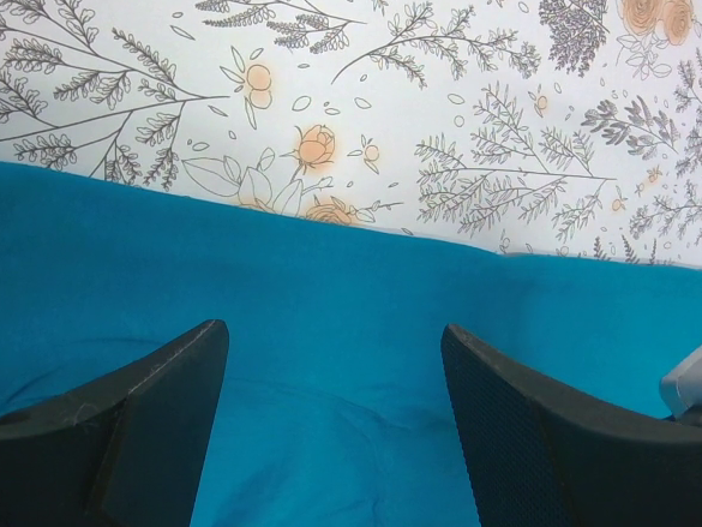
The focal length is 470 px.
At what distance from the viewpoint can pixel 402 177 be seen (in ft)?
0.791

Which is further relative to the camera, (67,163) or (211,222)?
(211,222)

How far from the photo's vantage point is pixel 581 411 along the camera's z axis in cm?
7.9

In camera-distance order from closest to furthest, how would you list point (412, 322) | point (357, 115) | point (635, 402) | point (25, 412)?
point (25, 412)
point (357, 115)
point (412, 322)
point (635, 402)

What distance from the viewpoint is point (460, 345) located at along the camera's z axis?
125 mm

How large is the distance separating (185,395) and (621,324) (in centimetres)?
35.8

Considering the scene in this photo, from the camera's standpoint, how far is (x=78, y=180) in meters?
0.170

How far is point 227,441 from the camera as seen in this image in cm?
21.9

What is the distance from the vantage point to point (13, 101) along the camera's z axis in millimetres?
157

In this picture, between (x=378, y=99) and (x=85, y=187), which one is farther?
(x=378, y=99)

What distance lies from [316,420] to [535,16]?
0.245m

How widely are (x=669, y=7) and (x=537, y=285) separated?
7.74 inches

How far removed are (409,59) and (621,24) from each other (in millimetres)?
158

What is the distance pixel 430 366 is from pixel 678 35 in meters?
0.277

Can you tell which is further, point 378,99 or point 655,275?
point 655,275

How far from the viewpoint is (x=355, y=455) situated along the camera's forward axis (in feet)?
0.859

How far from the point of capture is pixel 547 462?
74 mm

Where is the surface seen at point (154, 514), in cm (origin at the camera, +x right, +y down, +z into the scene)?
(-3.9, 5.0, 9.0)

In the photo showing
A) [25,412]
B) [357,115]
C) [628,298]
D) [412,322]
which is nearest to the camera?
[25,412]

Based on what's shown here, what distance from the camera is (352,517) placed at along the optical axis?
27.2 centimetres

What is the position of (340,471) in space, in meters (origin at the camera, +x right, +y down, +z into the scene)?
(-0.006, 0.117, 0.261)

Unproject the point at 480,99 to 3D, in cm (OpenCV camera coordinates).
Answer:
(6.9, -8.7, 25.4)

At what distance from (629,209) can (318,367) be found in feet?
0.844
